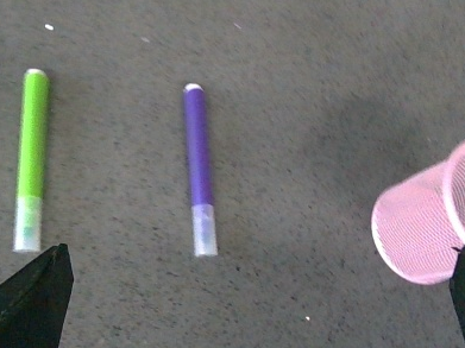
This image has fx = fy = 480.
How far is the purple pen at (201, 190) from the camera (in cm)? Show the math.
Real span ≈ 13.3 cm
Edge pixels: (193, 83), (206, 255)
Apparent span = √((206 − 193)² + (255 − 83)²) = 172 px
Distance from the camera = focal length × real span / apparent span = 480 × 13.3 / 172 = 37.1 cm
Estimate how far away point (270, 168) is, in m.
0.378
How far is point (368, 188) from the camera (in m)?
0.391
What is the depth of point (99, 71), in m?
0.376
